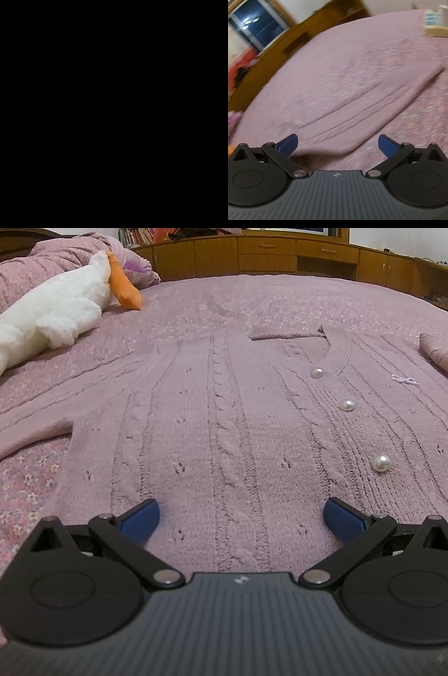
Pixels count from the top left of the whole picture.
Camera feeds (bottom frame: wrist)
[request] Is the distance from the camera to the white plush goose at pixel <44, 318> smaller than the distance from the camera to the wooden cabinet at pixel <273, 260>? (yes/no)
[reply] Yes
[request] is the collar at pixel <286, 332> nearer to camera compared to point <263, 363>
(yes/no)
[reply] No
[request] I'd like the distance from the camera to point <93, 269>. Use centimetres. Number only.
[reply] 52.7
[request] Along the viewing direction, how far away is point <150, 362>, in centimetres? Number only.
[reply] 29.5
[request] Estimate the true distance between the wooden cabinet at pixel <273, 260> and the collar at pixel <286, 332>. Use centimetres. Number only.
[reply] 206.5
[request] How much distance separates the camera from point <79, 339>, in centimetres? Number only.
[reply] 47.0
